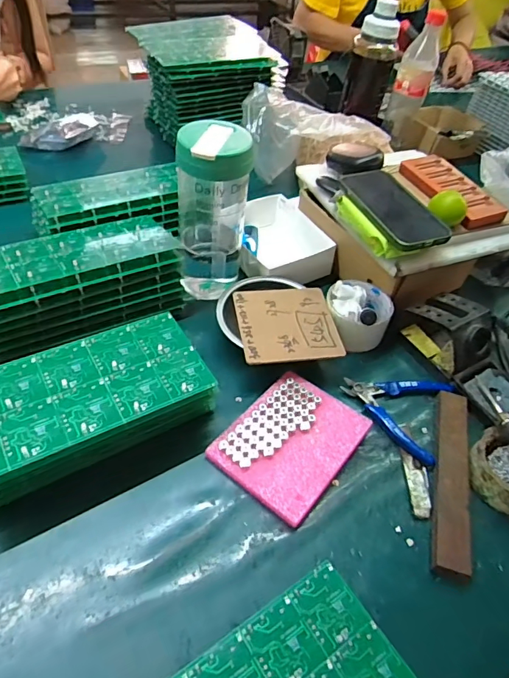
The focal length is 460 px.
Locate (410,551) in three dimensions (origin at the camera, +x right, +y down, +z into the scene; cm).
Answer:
(13.8, 18.8, 40.8)

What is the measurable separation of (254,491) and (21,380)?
0.759 feet

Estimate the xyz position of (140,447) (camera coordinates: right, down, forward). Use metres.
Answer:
(-0.112, 0.106, 0.453)

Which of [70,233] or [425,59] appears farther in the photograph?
[425,59]

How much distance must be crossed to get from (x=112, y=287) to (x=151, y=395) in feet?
0.556

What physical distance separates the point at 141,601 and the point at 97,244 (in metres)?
0.371

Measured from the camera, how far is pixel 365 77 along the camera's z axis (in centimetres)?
96.5

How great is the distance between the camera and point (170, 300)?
578 mm

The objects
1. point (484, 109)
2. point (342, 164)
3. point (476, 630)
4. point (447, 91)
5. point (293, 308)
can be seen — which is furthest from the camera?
point (447, 91)

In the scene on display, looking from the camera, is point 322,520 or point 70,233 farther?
point 70,233

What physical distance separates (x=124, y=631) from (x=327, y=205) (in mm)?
535

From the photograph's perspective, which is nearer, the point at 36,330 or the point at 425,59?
the point at 36,330

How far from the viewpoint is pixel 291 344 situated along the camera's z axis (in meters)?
0.518

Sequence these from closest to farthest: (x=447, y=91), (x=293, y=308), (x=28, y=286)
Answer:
(x=28, y=286)
(x=293, y=308)
(x=447, y=91)

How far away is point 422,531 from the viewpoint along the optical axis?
0.421 metres

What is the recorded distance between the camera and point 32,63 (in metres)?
1.047

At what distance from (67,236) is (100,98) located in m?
1.176

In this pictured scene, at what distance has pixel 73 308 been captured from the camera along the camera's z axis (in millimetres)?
511

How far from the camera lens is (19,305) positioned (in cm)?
47.7

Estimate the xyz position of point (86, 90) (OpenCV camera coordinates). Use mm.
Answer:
(-566, -834, 1549)

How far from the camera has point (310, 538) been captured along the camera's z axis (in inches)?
16.21

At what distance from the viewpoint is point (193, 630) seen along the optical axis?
0.352 metres

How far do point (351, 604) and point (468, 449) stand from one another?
19.9cm
